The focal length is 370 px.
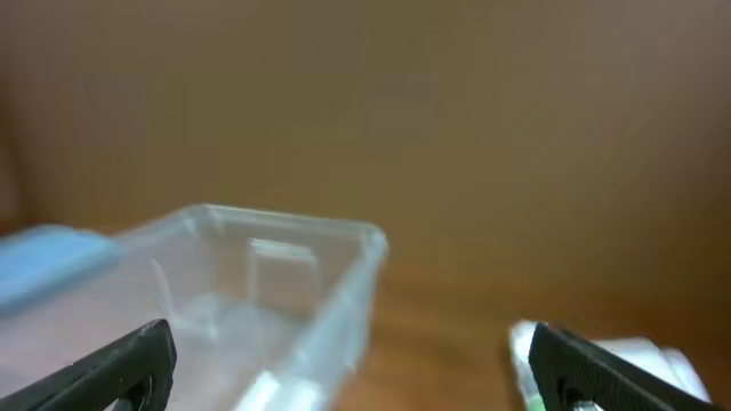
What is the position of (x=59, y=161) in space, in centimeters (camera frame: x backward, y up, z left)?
(-78.6, 9.1, 64.8)

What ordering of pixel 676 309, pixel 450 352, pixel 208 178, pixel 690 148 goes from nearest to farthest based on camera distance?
pixel 450 352 < pixel 690 148 < pixel 676 309 < pixel 208 178

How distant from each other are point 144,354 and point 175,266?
427mm

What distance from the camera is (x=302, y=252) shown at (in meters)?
0.47

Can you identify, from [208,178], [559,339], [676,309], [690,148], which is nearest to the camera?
[559,339]

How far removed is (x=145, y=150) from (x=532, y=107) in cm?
68.5

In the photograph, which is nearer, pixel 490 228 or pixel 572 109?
pixel 572 109

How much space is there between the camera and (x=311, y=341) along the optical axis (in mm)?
246

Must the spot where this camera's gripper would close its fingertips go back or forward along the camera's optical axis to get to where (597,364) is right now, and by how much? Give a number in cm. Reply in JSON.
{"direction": "back", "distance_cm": 2.3}

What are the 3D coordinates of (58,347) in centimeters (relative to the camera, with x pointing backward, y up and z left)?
(-42.9, -16.8, 35.4)

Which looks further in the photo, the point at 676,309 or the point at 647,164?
the point at 676,309

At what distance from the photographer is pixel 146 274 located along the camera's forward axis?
420 millimetres

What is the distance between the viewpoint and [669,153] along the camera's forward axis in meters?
0.48

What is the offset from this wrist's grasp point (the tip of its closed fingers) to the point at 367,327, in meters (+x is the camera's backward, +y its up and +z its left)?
(-0.356, -0.115, -0.006)

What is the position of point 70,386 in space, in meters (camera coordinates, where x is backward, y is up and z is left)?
(-0.061, -0.030, 0.048)

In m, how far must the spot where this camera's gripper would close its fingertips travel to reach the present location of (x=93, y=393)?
0.06

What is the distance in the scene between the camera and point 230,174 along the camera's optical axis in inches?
26.64

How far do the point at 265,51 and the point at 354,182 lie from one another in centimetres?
25.0

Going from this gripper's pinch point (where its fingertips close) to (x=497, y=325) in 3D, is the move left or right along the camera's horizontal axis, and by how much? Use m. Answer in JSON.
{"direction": "right", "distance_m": 0.177}

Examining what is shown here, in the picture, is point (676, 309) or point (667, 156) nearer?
point (667, 156)

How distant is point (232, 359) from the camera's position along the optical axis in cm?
41.3

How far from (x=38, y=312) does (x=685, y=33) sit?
891 mm

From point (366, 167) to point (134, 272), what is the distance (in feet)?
1.15

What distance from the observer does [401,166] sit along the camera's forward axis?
0.58 meters

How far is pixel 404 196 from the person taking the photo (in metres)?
0.60

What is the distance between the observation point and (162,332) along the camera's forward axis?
0.09 metres

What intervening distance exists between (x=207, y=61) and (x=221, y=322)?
1.390ft
